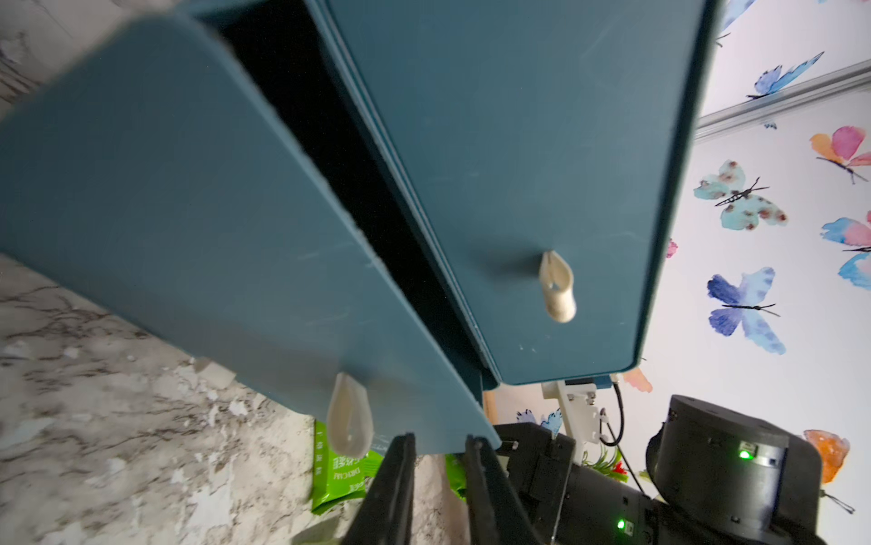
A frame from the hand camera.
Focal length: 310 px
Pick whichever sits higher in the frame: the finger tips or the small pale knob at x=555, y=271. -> In the frame, the small pale knob at x=555, y=271 appears higher than the finger tips.
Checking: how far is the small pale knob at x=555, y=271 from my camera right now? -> The depth is 9.8 cm.
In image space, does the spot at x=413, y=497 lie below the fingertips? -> Yes.
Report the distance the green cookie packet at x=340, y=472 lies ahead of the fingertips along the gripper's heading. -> 8.3 cm ahead.
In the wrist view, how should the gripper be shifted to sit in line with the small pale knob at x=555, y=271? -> The offset is 3.7 cm right and 4.5 cm up.
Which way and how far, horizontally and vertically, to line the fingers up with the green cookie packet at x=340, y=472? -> Adjust 7.5 cm left and 14.1 cm down.
